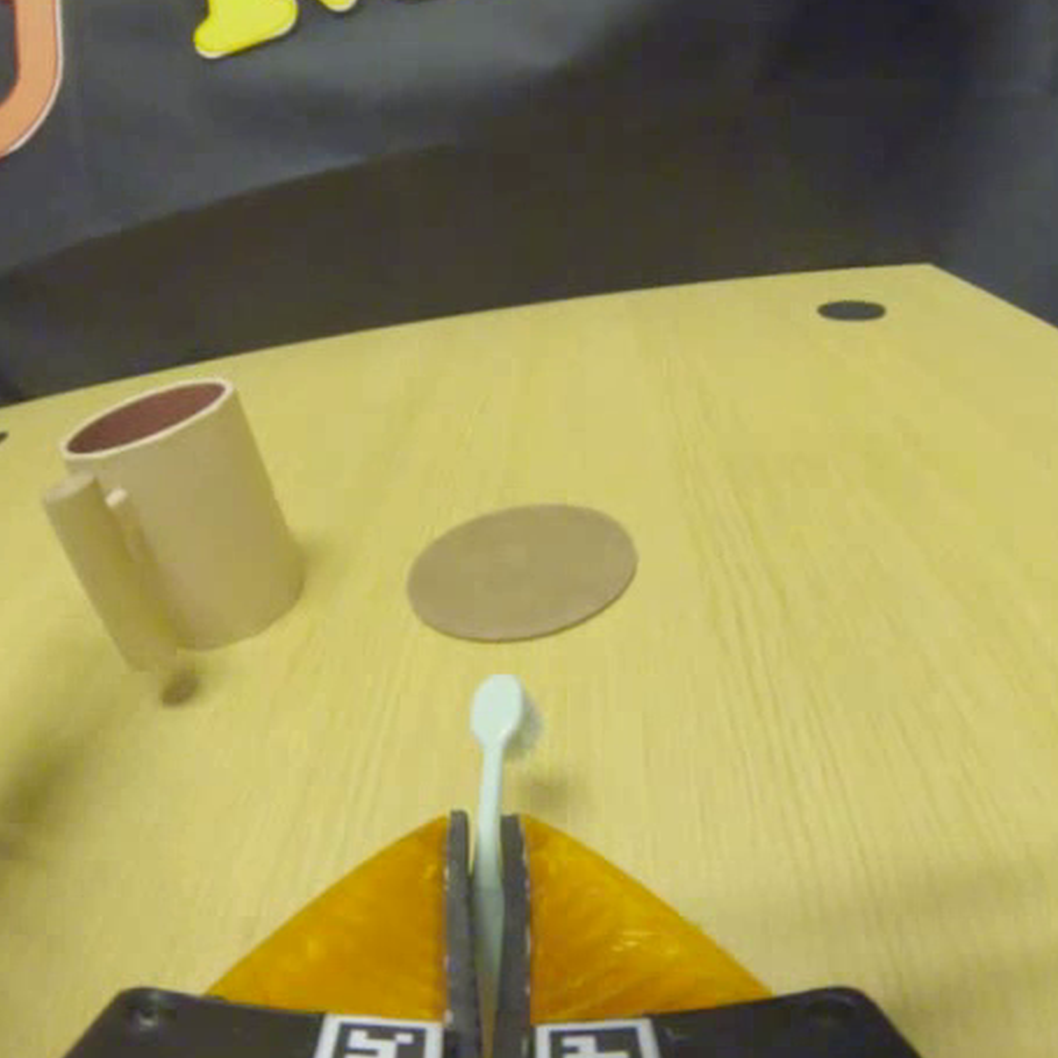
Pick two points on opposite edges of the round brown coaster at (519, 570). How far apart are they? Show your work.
True size ≈ 9.3 cm
Edges: (407, 590), (638, 557)
Apparent size = sqrt((638 - 407)^2 + (590 - 557)^2) = 233 px
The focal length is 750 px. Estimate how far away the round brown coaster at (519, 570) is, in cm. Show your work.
Depth = focal length * true size / apparent size = 750 * 9.3 / 233 = 29.9 cm
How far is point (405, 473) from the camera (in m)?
0.401
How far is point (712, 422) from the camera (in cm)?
39.0
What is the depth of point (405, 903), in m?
0.106
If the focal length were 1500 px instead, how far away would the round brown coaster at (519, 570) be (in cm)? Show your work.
Depth = focal length * true size / apparent size = 1500 * 9.3 / 233 = 59.9 cm
